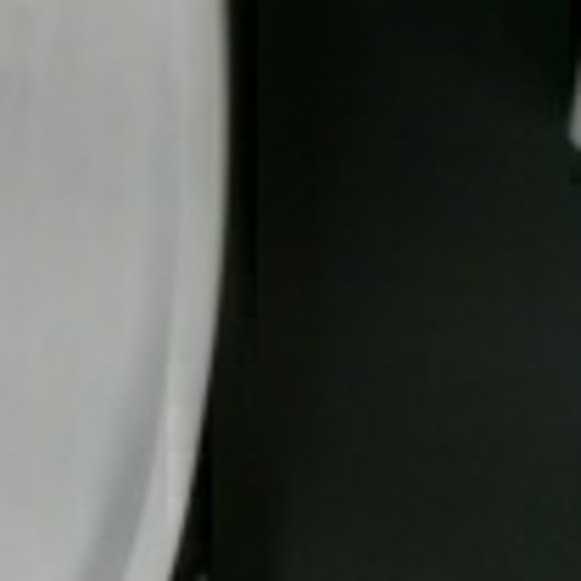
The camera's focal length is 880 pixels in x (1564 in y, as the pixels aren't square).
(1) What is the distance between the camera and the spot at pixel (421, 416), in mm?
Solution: 161 mm
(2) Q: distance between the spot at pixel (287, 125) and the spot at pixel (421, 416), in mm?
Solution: 39 mm
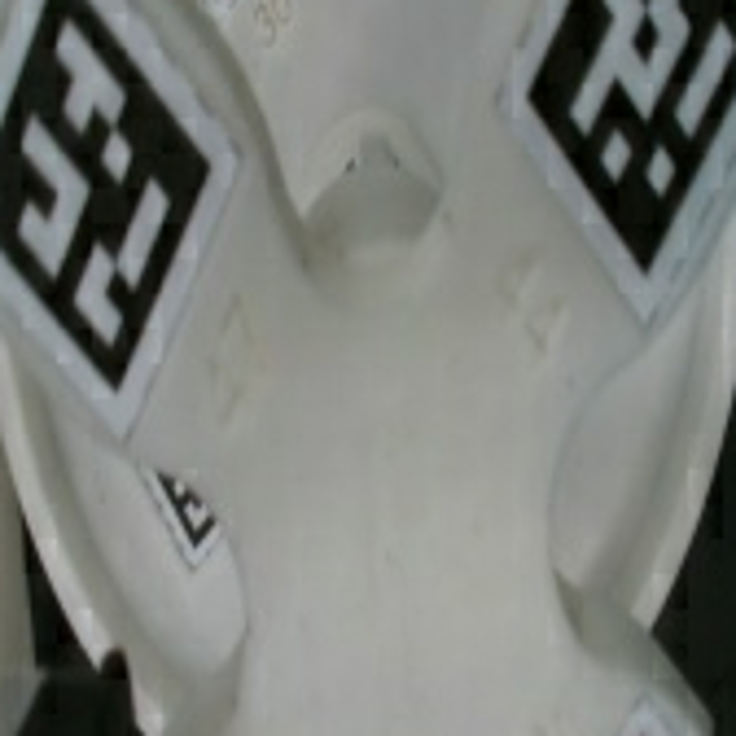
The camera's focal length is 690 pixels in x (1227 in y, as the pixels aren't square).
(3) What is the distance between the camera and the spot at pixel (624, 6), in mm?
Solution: 78 mm
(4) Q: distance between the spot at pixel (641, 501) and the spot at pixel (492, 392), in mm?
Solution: 136 mm
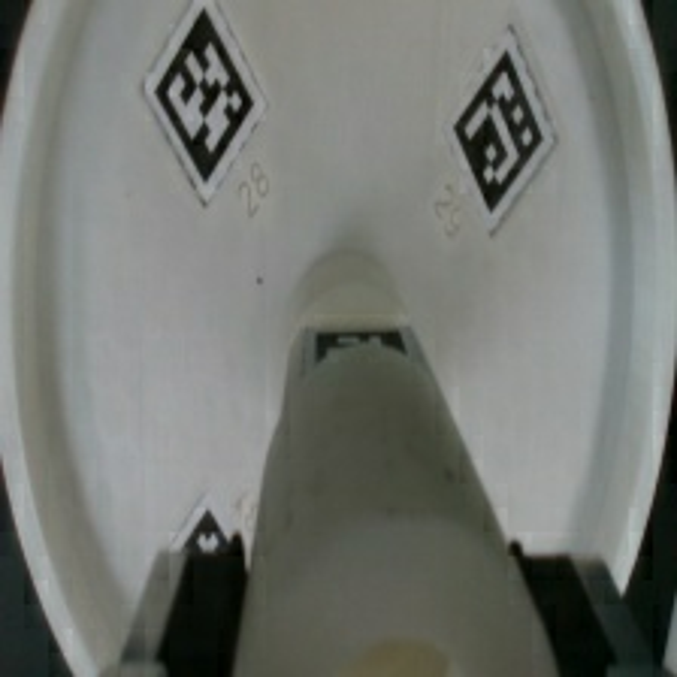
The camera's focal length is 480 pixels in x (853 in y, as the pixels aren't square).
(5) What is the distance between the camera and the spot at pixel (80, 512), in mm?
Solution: 171 mm
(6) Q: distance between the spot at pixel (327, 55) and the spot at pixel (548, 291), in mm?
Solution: 91 mm
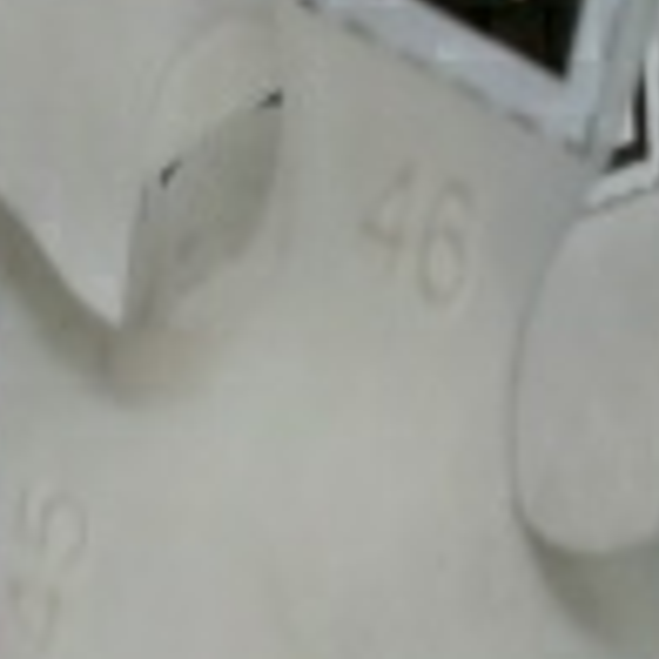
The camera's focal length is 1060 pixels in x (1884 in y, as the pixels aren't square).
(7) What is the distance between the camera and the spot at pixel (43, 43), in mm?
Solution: 186 mm
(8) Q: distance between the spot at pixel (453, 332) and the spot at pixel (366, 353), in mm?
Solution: 7 mm
